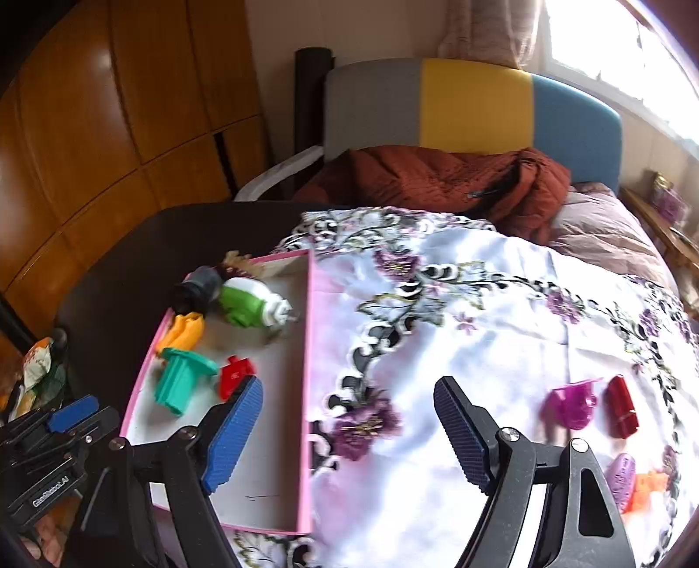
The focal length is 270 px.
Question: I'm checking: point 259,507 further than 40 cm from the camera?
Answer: no

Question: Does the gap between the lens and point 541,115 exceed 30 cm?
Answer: yes

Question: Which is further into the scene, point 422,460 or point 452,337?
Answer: point 452,337

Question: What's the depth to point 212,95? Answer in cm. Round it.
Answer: around 81 cm

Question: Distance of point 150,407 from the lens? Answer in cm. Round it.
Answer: around 21 cm

